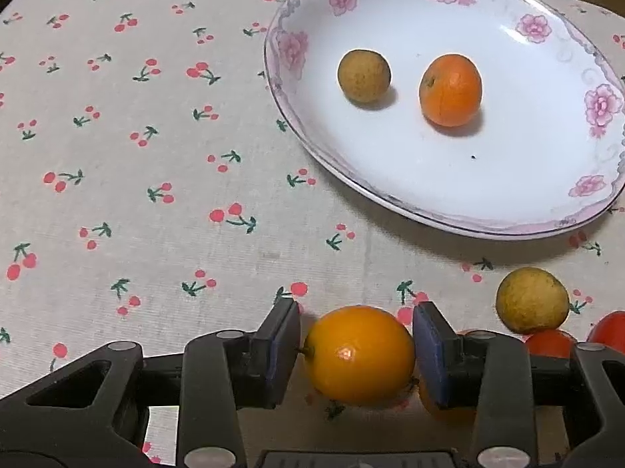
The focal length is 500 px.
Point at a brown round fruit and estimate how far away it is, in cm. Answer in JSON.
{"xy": [363, 74], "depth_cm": 22.8}
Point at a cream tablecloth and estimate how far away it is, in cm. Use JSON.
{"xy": [95, 163], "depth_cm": 20.5}
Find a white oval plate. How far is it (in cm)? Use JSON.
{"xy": [595, 183], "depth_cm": 21.3}
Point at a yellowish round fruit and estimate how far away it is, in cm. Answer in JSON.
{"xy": [533, 299], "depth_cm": 18.1}
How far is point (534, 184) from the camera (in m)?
0.231
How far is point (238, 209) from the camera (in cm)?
20.7
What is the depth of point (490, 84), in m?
0.265
